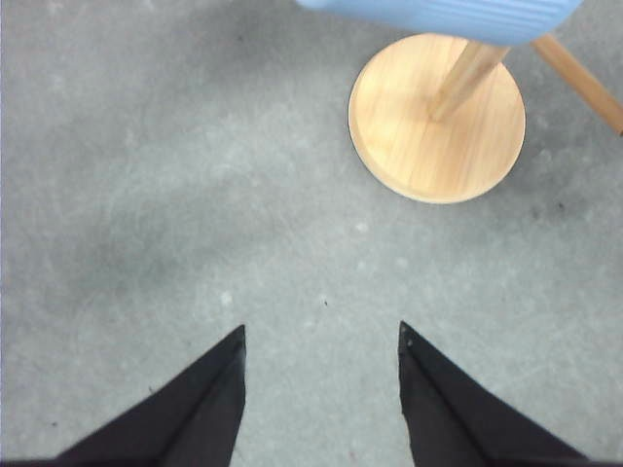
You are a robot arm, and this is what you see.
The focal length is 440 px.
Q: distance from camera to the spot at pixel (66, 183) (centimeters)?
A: Approximately 36.8 cm.
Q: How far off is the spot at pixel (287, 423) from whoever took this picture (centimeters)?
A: 34.1 cm.
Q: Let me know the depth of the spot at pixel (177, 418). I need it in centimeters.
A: About 8.0 cm from the camera.
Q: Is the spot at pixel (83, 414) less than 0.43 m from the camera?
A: Yes.
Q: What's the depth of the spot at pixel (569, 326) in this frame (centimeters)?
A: 36.7 cm from the camera.
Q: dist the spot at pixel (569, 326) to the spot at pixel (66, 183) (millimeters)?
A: About 433 mm, straight-line.
